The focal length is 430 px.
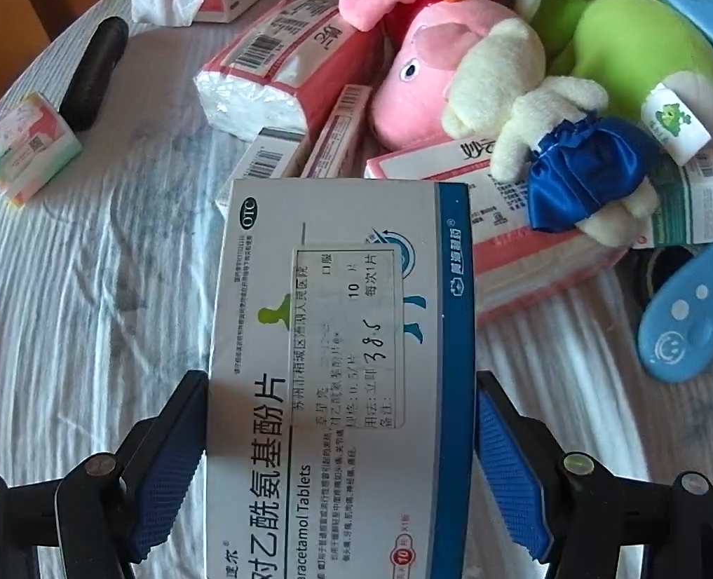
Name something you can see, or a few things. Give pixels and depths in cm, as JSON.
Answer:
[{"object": "bench", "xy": [69, 287], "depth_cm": 22.7}, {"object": "pill box", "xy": [342, 387], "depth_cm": 10.2}]

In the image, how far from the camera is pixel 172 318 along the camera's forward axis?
0.715 feet

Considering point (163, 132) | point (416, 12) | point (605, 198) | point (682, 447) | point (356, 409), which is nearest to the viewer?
point (356, 409)

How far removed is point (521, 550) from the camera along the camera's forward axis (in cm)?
16.2

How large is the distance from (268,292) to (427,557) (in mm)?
78

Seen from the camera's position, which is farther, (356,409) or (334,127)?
(334,127)

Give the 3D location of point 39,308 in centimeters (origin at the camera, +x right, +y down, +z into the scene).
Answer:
(-20.1, 1.6, 22.1)

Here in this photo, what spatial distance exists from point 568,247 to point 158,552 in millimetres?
237

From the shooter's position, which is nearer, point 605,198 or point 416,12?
point 605,198

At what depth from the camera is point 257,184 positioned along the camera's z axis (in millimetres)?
114

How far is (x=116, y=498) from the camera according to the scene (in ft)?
0.212

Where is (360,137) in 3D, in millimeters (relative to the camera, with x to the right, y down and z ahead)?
(2, -89, 241)

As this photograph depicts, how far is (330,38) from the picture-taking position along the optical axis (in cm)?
23.2

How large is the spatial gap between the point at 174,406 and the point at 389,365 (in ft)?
0.168

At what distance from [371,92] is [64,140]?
22.5 centimetres

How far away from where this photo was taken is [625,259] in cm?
22.1

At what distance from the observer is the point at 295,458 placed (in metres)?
0.097

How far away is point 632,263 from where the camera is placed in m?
0.219
